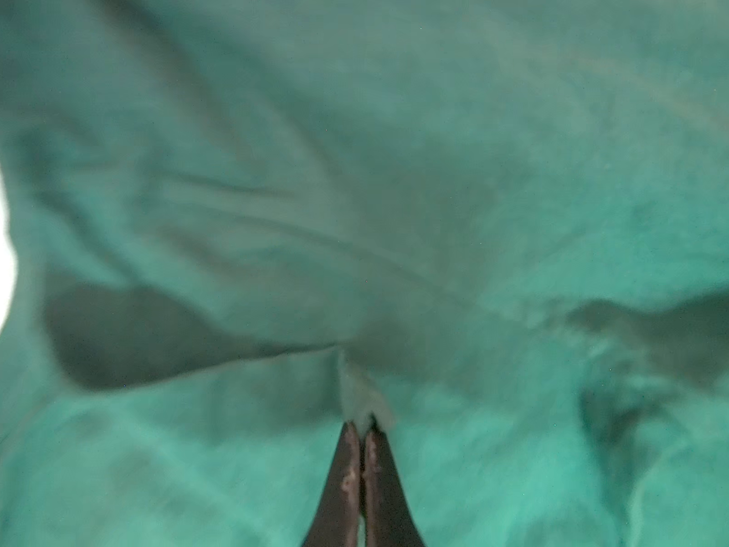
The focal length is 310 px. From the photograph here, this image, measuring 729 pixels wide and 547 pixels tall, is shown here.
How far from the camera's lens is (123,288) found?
0.112m

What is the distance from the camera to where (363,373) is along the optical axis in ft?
0.375

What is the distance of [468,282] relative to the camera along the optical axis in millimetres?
106

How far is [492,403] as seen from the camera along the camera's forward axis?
11.0 centimetres

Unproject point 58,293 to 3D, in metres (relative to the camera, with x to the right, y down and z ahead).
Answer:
(-0.118, 0.007, 0.113)

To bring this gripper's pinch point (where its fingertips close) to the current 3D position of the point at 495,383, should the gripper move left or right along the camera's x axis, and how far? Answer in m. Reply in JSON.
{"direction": "right", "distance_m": 0.049}

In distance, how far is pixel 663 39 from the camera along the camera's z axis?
0.294 feet

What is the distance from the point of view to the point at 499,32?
9.3cm

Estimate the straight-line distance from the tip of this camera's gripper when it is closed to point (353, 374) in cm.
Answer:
2.4

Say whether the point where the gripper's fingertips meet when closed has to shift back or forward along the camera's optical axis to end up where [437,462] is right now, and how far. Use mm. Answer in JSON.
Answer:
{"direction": "forward", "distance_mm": 21}

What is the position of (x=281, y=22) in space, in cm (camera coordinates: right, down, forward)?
(-2.7, -7.5, 9.6)

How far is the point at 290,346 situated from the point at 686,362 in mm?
126

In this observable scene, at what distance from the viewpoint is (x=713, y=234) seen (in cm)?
9.2

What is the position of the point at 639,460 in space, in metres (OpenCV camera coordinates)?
(0.085, 0.054, 0.098)

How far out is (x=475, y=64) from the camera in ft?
0.312

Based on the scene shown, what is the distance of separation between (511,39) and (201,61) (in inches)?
3.93

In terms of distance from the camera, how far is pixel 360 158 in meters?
0.103

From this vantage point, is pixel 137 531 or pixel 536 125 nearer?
pixel 536 125

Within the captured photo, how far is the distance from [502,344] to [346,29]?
0.109 meters

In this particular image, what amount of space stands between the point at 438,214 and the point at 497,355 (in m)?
0.050

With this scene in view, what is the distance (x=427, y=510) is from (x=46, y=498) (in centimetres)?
15.6

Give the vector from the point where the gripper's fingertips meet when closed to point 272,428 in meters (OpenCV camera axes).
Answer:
(-0.032, 0.007, 0.024)

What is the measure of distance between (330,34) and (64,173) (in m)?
0.104
